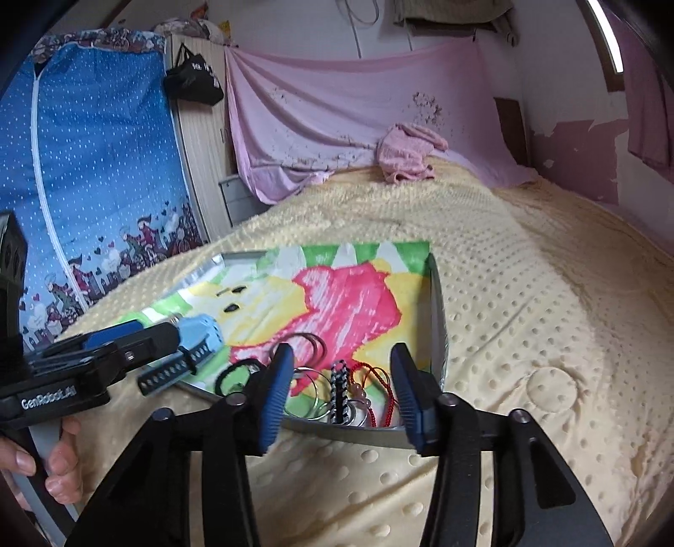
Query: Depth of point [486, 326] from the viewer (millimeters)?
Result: 225
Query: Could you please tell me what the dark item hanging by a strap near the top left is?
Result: A small black bag.
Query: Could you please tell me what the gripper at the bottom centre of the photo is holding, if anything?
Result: Its jaws are open and it does not appear to be holding anything.
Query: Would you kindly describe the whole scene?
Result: This is a bedroom with a bed covered in a cream-yellow dotted cover, a pink cloth draped behind it, and a blue patterned fabric cover on the left. A shallow box with a colourful picture inside sits on the bed, holding several ring-shaped items, a red cord and a light blue object. Black gripper jaws with blue tips reach in from the bottom, and a hand holds another gripper on the left.
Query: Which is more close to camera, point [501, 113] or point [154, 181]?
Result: point [154, 181]
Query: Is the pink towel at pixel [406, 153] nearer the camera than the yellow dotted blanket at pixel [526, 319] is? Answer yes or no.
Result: no
